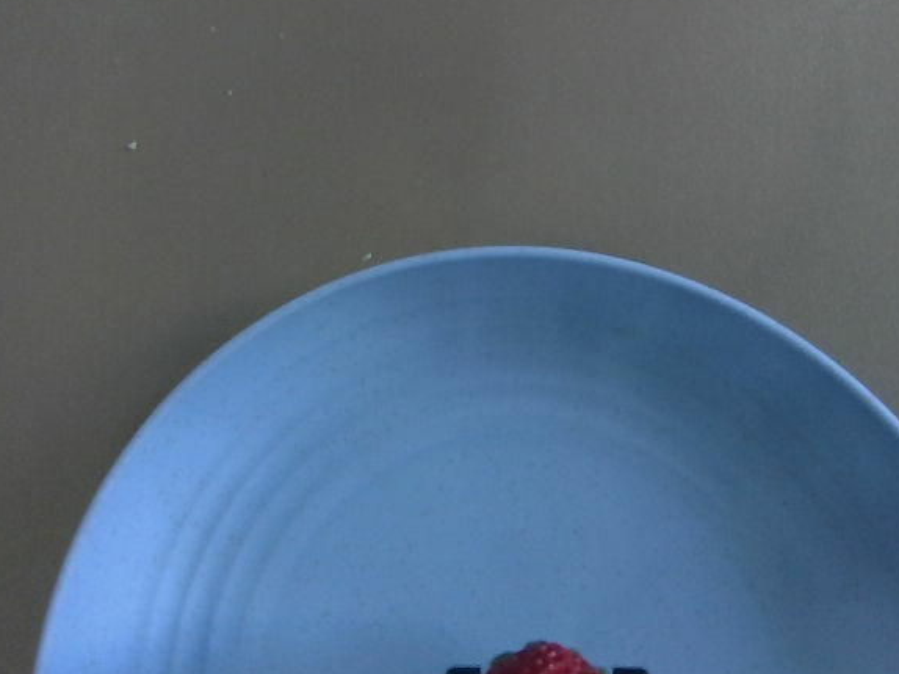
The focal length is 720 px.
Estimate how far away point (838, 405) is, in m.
0.178
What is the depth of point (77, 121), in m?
0.235
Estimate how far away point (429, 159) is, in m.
0.215
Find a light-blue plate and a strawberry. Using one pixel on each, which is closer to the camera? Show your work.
Light-blue plate: at (467, 455), depth ≈ 19.5 cm
Strawberry: at (542, 666), depth ≈ 13.7 cm
Comparison: 13.7 < 19.5
Answer: strawberry
